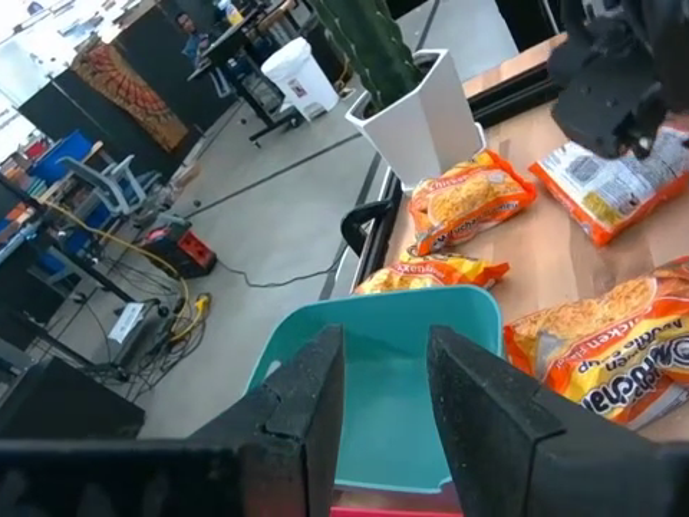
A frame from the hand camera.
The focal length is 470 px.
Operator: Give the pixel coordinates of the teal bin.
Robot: (382, 381)
